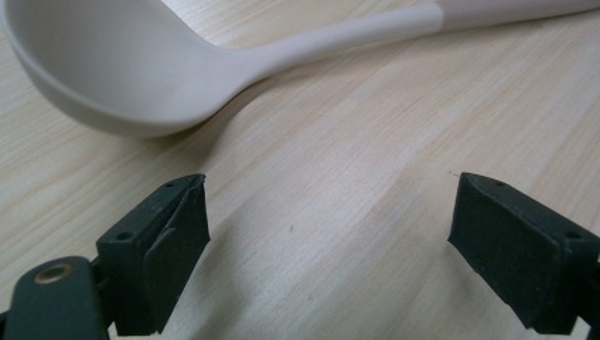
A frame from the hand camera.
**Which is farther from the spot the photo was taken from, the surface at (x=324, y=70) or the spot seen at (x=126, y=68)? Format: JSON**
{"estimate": "surface at (x=324, y=70)"}

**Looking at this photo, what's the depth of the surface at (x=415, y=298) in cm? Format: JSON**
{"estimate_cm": 10.3}

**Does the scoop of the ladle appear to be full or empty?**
It appears empty

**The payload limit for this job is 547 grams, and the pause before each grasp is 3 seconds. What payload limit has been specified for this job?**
The specified payload limit is 547 grams.

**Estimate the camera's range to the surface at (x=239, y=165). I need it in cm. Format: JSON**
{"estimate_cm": 13.0}

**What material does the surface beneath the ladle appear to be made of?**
Wood

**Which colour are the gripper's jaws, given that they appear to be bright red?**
Black

